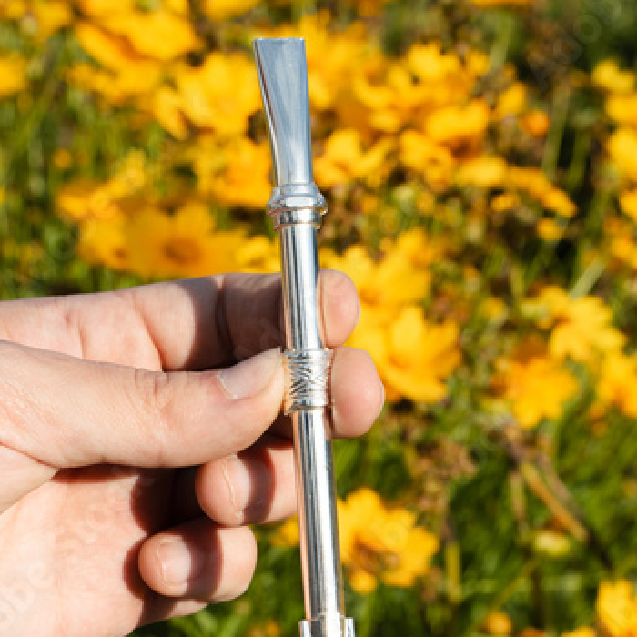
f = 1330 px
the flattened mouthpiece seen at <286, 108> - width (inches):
0.3
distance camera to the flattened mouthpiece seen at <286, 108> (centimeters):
27.8
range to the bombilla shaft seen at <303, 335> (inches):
10.9
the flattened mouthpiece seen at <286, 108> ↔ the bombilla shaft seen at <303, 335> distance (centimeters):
4.8
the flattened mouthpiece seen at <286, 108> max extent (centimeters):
3.0
